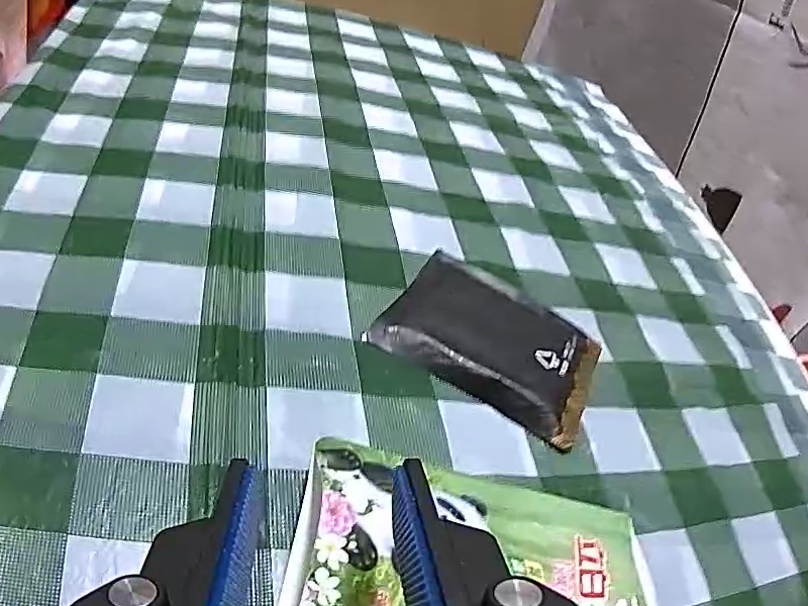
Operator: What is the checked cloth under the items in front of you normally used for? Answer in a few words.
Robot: Covering and protecting a table
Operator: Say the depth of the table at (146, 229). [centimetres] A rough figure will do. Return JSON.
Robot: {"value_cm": 25}
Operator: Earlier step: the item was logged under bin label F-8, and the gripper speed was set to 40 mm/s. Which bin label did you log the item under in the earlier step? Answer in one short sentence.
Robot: The item was logged under bin label F-8.
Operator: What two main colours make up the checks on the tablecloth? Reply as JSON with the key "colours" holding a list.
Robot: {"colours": ["green", "white"]}
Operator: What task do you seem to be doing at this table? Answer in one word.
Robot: Grasping
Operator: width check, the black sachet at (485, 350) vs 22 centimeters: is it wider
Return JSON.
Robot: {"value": false}
